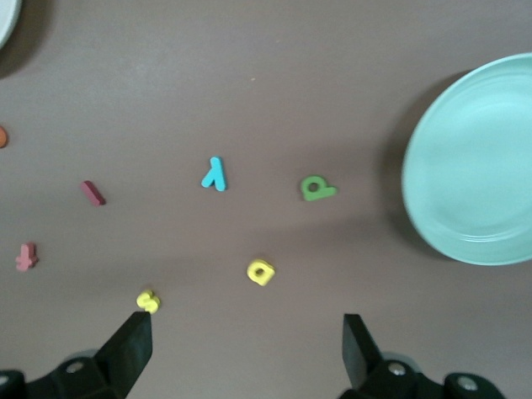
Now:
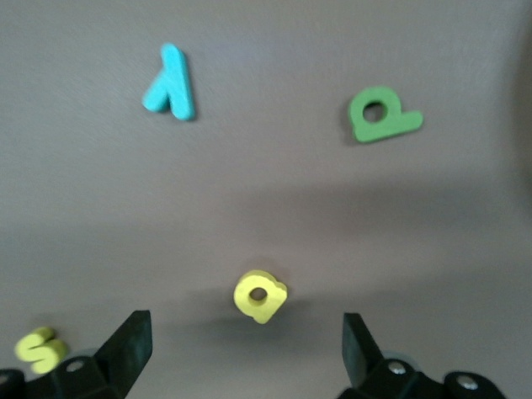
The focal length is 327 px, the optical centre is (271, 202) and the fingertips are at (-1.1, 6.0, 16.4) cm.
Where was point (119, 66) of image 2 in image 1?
[188, 165]
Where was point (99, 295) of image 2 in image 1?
[177, 274]
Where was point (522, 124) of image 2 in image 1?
[385, 191]
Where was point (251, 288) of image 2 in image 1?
[255, 269]
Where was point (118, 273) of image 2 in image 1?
[186, 262]
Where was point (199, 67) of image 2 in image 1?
[229, 166]
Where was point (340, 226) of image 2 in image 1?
[300, 239]
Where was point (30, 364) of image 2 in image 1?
[141, 308]
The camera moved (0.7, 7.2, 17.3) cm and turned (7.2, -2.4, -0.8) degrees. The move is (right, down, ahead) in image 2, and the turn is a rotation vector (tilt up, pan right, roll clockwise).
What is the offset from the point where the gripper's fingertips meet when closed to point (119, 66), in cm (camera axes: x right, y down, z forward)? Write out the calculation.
Same point in image 1: (188, 165)
Lens distortion: small
Without the rotation = (188, 165) rotated by (-7.2, 2.4, 0.8) degrees = (203, 205)
Parallax in y = 205 − 66 = 139 px
Pixels from centre = 205 − 202 = 3 px
Depth = (focal length × move down − pixels from centre × move ahead) ÷ parallax = (327 × 7.2 − 3 × 17.3) ÷ 139 = (2354.4 − 51.9) ÷ 139 = 2302.5 ÷ 139 = 16.6 cm
Right of the camera = (x − centre x) × depth ÷ focal length = (119 − 271) × 16.6 ÷ 327 = -7.7 cm
Down from the camera = (y − centre y) × depth ÷ focal length = (66 − 202) × 16.6 ÷ 327 = -6.9 cm
From the fingertips = (right, down, depth) − fingertips = (-7.7, -6.9, 16.6) − (-1.1, 6.0, 16.4) = (-6.6, -12.9, 0.2) cm
Between the fingers? no
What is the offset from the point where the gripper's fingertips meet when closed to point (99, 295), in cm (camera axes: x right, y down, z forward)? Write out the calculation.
Same point in image 1: (177, 274)
Lens distortion: small
Without the rotation = (177, 274) rotated by (-7.2, 2.4, 0.8) degrees = (187, 316)
Parallax in x = 187 − 99 = 88 px
Pixels from centre = 187 − 271 = -84 px
Depth = (focal length × move right − pixels from centre × move ahead) ÷ parallax = (327 × 0.7 − (-84) × 17.3) ÷ 88 = (228.9 − (-1453.2)) ÷ 88 = 1682.1 ÷ 88 = 19.1 cm
Right of the camera = (x − centre x) × depth ÷ focal length = (99 − 271) × 19.1 ÷ 327 = -10.0 cm
Down from the camera = (y − centre y) × depth ÷ focal length = (295 − 202) × 19.1 ÷ 327 = 5.4 cm
From the fingertips = (right, down, depth) − fingertips = (-10.0, 5.4, 19.1) − (-1.1, 6.0, 16.4) = (-8.9, -0.6, 2.7) cm
Between the fingers? no
